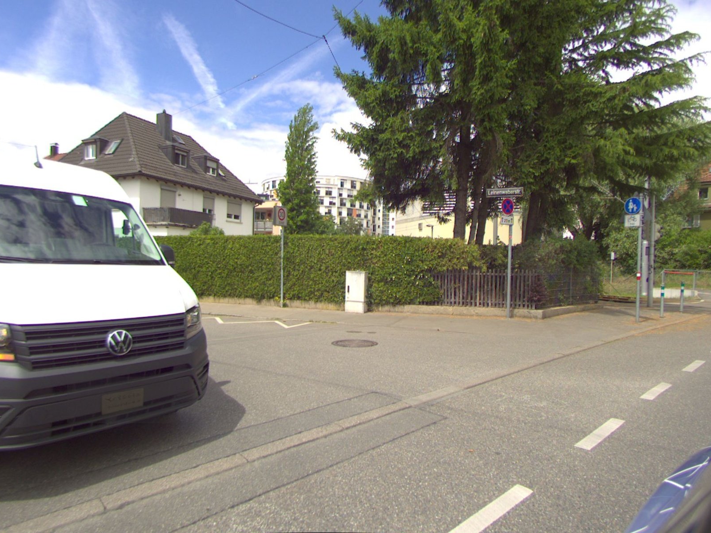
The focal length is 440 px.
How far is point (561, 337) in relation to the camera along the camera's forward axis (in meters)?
8.54

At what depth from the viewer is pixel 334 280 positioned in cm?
1352

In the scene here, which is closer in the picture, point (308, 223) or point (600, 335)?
point (600, 335)

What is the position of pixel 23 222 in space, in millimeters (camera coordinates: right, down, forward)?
(-3506, -443, 4416)

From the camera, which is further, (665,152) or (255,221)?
(255,221)

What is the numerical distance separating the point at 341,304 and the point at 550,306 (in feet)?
18.7

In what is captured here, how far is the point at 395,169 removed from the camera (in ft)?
43.5

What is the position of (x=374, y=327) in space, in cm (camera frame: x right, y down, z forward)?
(42, 132, 996)

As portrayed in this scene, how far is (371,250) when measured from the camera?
13.0 m

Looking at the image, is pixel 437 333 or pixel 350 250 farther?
pixel 350 250

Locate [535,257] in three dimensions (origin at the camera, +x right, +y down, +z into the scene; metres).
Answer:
(4.54, -0.23, 11.56)

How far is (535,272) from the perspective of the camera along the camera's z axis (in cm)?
1155

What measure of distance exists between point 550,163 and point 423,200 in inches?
184

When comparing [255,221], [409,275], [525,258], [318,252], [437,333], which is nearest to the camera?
[437,333]

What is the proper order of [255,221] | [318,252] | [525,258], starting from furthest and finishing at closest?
[255,221], [318,252], [525,258]

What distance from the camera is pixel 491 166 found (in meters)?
11.9

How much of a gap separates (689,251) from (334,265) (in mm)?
35129

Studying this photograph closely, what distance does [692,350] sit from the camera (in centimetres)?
778

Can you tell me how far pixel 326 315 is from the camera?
40.0ft

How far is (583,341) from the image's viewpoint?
8.54 metres

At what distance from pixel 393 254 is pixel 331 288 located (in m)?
2.25

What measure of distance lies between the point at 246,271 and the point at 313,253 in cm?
266

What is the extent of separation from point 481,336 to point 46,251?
7.45 metres
